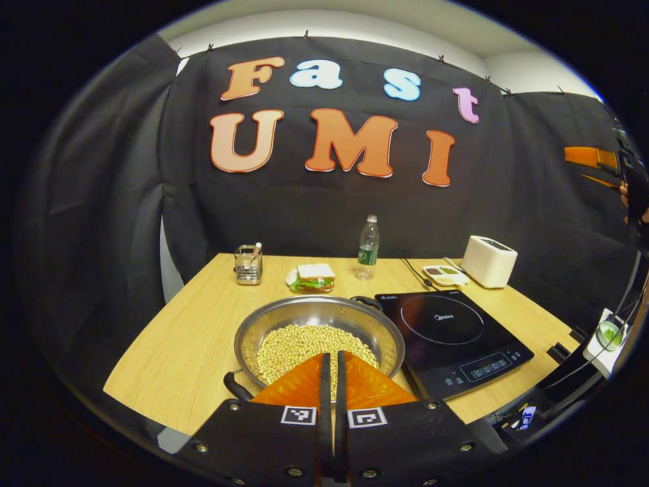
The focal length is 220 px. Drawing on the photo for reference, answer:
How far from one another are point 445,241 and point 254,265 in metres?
0.857

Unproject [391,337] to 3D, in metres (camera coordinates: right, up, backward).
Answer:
(0.111, -0.177, -0.316)

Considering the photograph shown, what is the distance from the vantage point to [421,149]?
77.1 cm

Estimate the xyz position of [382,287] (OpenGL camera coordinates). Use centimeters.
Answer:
(17.9, -15.4, -64.2)

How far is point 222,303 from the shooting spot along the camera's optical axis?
0.477m

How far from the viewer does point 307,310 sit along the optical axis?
401mm

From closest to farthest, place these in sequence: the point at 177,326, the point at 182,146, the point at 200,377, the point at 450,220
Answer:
the point at 200,377, the point at 177,326, the point at 182,146, the point at 450,220

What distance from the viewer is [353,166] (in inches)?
31.71

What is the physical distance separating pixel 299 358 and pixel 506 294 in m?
0.708

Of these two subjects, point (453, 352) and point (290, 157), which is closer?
point (453, 352)

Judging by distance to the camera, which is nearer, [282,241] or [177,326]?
[177,326]

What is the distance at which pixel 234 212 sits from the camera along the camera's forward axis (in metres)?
0.863

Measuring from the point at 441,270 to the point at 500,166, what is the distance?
0.685 metres

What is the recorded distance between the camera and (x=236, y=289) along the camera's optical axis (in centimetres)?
55.9

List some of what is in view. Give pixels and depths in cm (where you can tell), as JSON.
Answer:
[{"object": "black induction cooktop", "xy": [451, 335], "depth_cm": 32.7}, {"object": "small divided dish", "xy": [445, 274], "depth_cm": 67.6}, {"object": "steel pot", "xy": [279, 323], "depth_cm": 37.8}, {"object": "white toaster", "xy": [489, 260], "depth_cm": 57.4}, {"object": "plate", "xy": [292, 275], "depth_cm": 65.9}, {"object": "water bottle", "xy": [367, 247]}]

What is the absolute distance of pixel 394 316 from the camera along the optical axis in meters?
0.402

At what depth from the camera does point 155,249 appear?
2.258 feet

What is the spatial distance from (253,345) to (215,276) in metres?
0.372
